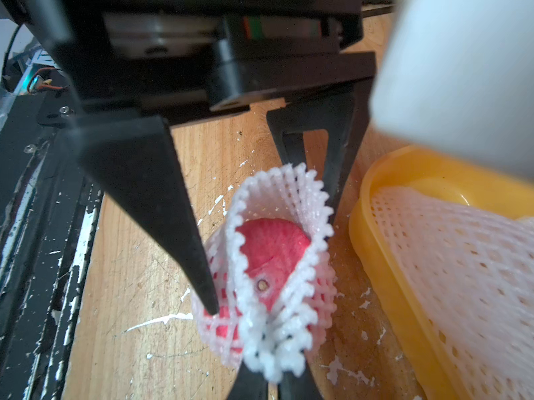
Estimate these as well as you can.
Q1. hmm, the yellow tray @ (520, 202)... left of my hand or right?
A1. Right, that's it.

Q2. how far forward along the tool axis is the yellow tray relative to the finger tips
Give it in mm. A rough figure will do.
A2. About 106mm along the axis.

